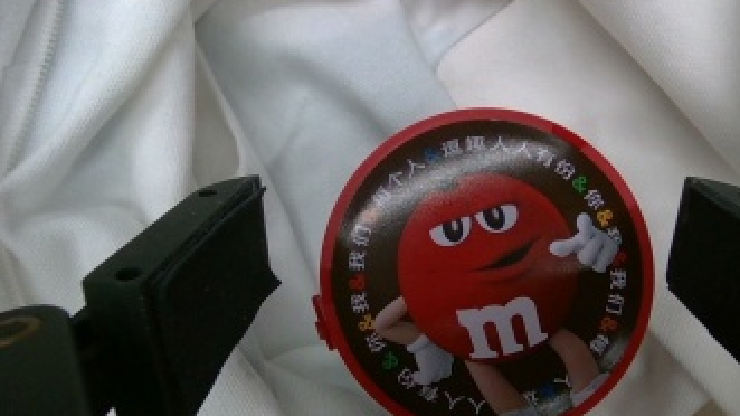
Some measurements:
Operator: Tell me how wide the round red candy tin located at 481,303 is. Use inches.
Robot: ~2 in.
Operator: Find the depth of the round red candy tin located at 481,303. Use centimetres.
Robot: ~9 cm.
